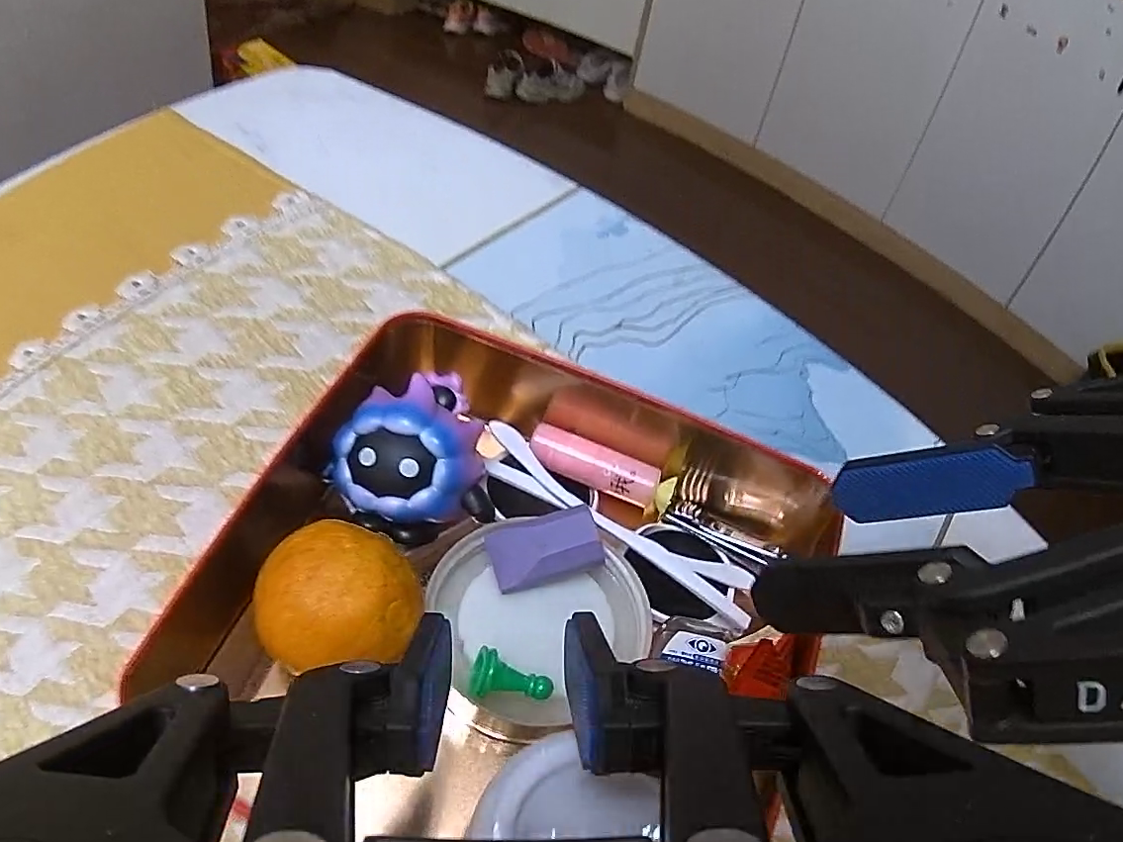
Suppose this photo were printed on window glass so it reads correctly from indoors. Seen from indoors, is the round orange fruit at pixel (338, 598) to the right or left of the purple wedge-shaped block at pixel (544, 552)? left
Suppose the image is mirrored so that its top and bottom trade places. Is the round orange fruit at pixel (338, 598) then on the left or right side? left
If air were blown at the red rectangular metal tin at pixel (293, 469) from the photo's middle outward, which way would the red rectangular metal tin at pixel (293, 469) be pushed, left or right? left
